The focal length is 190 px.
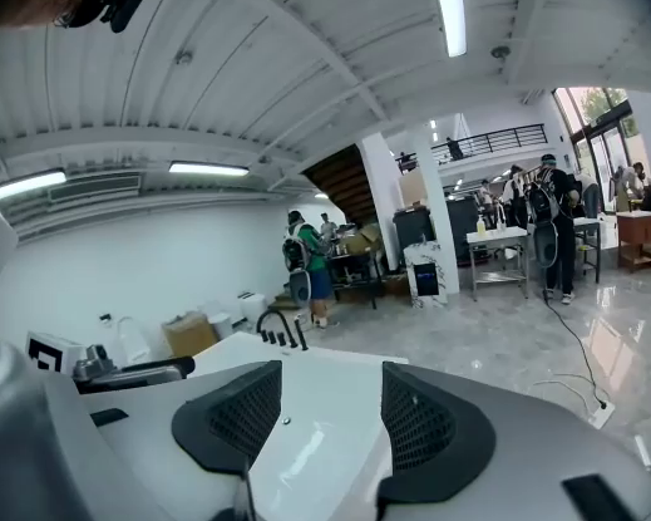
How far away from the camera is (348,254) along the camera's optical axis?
3.218 m

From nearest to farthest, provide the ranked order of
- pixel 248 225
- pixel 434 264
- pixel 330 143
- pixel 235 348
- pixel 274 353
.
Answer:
pixel 274 353
pixel 235 348
pixel 434 264
pixel 330 143
pixel 248 225

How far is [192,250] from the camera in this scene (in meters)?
3.107

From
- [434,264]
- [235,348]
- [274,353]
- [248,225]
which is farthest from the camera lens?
[248,225]

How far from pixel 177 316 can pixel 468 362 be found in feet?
12.169

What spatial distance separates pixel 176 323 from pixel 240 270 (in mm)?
1748

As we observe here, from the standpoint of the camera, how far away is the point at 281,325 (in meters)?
3.022

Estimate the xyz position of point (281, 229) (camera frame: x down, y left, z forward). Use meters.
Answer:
(-0.851, 1.179, 5.028)

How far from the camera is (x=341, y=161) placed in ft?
11.955

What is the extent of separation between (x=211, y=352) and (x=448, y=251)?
9.691 ft

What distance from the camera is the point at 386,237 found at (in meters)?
3.066

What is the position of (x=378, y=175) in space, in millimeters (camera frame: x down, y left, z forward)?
(-1539, -937, 3209)

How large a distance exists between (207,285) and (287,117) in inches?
122.40

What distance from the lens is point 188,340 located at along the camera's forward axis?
213.0cm

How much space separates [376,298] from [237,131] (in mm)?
3310

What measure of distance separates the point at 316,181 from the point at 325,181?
20.2 cm

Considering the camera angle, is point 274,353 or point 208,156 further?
point 208,156

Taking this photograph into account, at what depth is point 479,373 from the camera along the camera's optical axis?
3.294 feet

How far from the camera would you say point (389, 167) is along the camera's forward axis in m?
4.047

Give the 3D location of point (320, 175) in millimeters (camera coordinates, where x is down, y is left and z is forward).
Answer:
(-1894, 112, 4039)

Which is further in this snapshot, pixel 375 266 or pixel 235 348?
pixel 375 266

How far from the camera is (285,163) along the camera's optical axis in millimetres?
3538

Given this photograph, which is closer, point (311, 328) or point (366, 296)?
point (311, 328)
